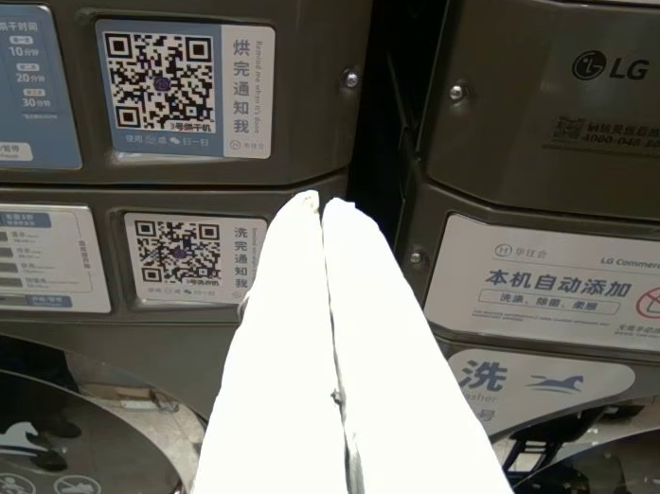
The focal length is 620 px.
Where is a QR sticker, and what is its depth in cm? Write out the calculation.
Pixel: (160, 61)
Opposite edges: (110, 80), (214, 84)
Size in the image = √((214 − 110)² + (84 − 80)²) = 104 px
Actual size ≈ 6.0 cm
Distance from the camera = focal length × actual size / size in the image = 620 × 6.0 / 104 = 35.8 cm
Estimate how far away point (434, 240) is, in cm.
44.3
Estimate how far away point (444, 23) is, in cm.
36.2
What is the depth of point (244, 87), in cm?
36.3
